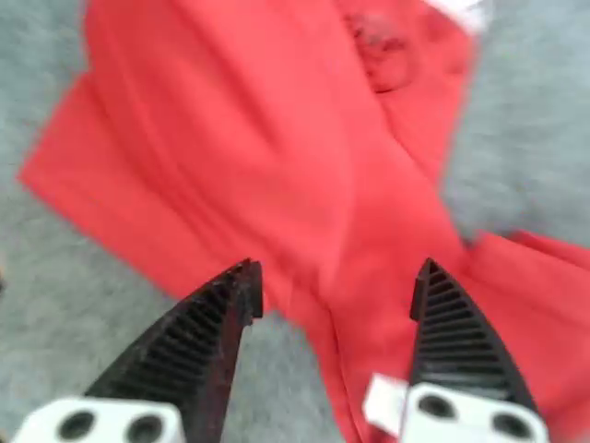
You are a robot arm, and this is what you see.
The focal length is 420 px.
Find the real distance, not the image one, between the spot at (281, 269) and the spot at (503, 310). A rough figure will do.
=> Straight line: 9 cm.
Which is at a greater distance from the camera, the spot at (385, 354) or the red shirt at (231, 138)?
=> The spot at (385, 354) is farther.
Range to the spot at (503, 310)? A rough figure will do.
=> That's 17 cm.
Which is nearer in depth, the spot at (233, 58) or the spot at (503, 288)?
=> The spot at (233, 58) is closest.
If I'm looking through this camera, how far away is the spot at (281, 269)? A rough figure will do.
=> Its depth is about 17 cm.
distance camera the spot at (142, 160)
A rough figure will do.
=> Maybe 16 cm.
